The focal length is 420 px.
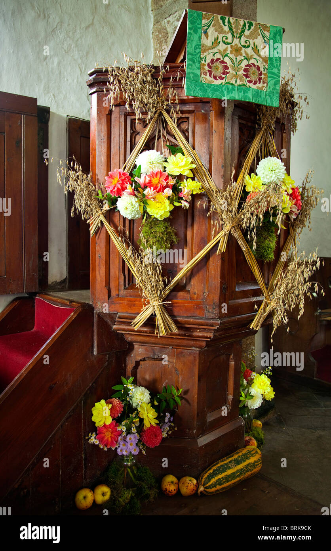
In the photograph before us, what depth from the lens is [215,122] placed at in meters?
2.49

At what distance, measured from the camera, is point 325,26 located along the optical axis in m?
6.15

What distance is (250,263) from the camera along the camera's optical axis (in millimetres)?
2662

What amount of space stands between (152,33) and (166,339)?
313 cm

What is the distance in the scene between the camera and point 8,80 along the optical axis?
334cm

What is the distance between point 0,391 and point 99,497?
0.91m

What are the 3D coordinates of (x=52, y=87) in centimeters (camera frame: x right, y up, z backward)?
(-96, 159, -361)

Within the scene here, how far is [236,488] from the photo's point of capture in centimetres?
281

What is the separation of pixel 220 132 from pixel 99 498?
2.33 m

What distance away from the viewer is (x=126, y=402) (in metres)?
2.83

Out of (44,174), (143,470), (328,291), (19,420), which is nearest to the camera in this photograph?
(19,420)

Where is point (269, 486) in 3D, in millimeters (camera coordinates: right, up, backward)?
(696, -1414, -2855)

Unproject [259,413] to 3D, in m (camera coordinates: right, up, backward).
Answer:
(0.90, -1.31, -4.04)

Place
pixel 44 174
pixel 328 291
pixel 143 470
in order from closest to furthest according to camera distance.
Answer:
pixel 143 470, pixel 44 174, pixel 328 291

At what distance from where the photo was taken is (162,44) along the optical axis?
13.2ft

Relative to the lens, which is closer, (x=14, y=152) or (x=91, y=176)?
(x=91, y=176)

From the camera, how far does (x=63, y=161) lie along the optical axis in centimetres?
371

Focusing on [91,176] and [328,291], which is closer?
[91,176]

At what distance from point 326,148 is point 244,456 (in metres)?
4.88

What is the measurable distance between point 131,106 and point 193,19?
1.89 ft

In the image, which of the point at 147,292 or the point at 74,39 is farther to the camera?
the point at 74,39

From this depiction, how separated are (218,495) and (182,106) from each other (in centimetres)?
243

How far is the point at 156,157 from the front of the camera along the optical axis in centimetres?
242
